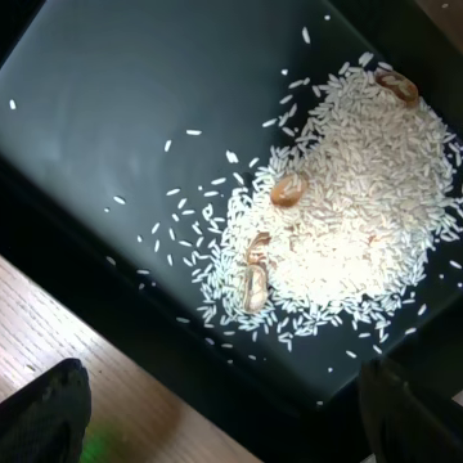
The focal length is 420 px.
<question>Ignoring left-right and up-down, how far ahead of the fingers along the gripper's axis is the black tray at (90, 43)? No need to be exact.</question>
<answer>141mm.</answer>
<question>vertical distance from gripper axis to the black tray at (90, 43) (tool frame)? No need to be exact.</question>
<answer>66mm up.</answer>
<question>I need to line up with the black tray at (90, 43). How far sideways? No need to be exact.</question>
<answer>60mm left.</answer>
